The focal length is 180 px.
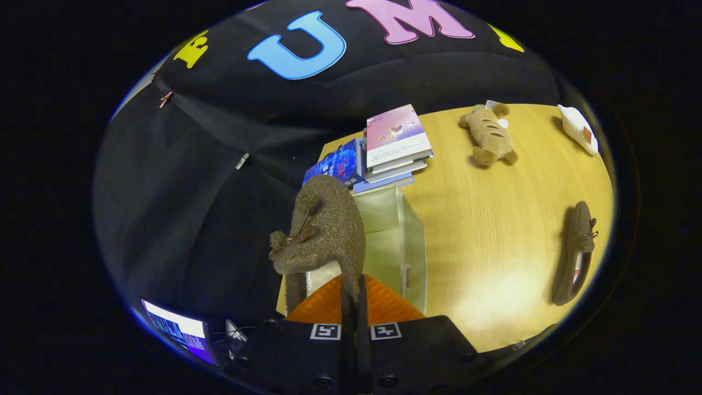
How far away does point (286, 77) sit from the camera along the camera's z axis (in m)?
0.488

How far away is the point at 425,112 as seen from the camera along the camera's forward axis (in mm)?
588

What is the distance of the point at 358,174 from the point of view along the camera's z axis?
1.534ft

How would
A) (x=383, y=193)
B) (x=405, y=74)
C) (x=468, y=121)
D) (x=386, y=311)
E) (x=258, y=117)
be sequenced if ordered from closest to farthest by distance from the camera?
(x=386, y=311) → (x=383, y=193) → (x=468, y=121) → (x=405, y=74) → (x=258, y=117)

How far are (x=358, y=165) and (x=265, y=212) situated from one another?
677 mm

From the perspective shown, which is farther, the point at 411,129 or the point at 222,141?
the point at 222,141

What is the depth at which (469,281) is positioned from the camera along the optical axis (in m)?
0.263

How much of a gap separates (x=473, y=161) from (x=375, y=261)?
374mm

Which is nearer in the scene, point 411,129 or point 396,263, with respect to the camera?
point 396,263

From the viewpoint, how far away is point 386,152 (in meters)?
0.414

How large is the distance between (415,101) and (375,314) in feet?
2.407

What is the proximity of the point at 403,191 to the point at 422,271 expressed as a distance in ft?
0.789

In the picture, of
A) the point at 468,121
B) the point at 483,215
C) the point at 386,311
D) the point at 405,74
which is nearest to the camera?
the point at 386,311

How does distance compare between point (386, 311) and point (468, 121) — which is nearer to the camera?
point (386, 311)

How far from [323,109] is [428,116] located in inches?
16.99

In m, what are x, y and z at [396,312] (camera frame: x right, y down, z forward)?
(0.023, 0.071, 0.084)

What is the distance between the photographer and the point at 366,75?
0.478m

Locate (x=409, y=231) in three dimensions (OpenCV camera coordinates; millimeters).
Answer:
(76, 44, 244)

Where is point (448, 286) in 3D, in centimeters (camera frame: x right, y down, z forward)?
(17.9, 18.2, 28.1)

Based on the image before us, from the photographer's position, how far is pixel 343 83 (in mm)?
523

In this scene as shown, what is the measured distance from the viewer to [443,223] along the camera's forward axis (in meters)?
0.355

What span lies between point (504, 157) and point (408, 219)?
12.51 inches

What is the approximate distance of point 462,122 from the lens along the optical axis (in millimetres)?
422
